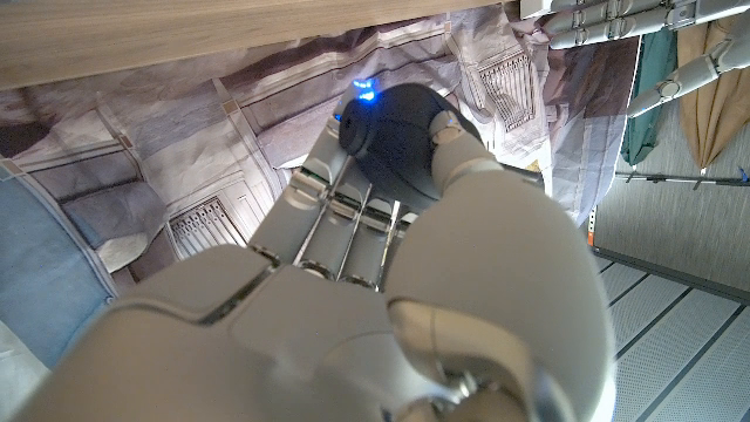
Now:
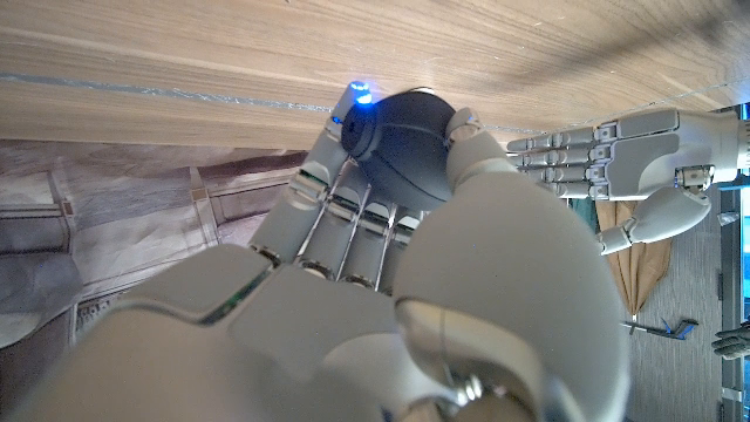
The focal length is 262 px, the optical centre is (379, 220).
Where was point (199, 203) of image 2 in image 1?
[233, 115]
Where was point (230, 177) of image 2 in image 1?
[253, 83]
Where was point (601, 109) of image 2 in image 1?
out of view
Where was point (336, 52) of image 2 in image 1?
out of view
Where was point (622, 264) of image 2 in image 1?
[701, 106]
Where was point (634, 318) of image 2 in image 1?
[703, 171]
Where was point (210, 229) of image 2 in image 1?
[250, 140]
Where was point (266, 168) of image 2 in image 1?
[285, 65]
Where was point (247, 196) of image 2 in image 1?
[275, 100]
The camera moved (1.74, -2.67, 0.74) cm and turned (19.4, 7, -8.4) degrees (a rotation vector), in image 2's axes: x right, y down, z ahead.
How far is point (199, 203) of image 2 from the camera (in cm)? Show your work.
In image 1: (233, 115)
Lens distortion: small, but non-square pixels can throw off triangulation
Depth by eye ≈ 49.1 cm
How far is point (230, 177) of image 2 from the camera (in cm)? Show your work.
In image 1: (253, 83)
Lens distortion: small, but non-square pixels can throw off triangulation
Depth by eye ≈ 53.0 cm
